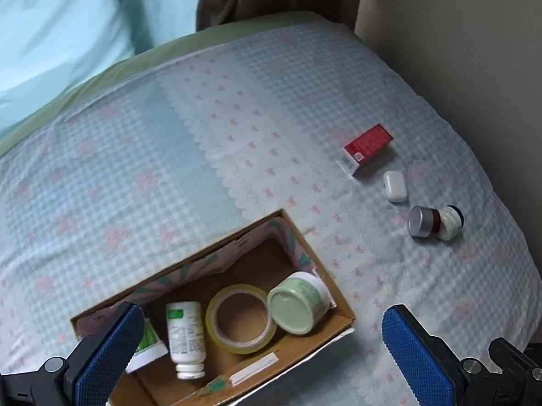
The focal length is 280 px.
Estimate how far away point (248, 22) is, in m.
0.60
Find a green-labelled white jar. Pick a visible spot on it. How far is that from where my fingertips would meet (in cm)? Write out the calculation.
Where the fingertips would meet: at (264, 300), depth ≈ 13.1 cm
Green-labelled white jar: at (299, 301), depth ≈ 31.8 cm
Forward = object depth - fingertip depth = 31.8 - 13.1 = 18.7 cm
Right of the fingertips ≈ 3.9 cm
Down from the fingertips ≈ 5.2 cm
Straight-line distance = √(forward² + right² + down²) = √(18.7² + 3.9² + 5.2²) = 19.8 cm
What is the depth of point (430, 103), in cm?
68.5
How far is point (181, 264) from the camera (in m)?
0.32
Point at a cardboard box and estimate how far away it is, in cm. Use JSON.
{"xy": [153, 403], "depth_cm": 33.2}
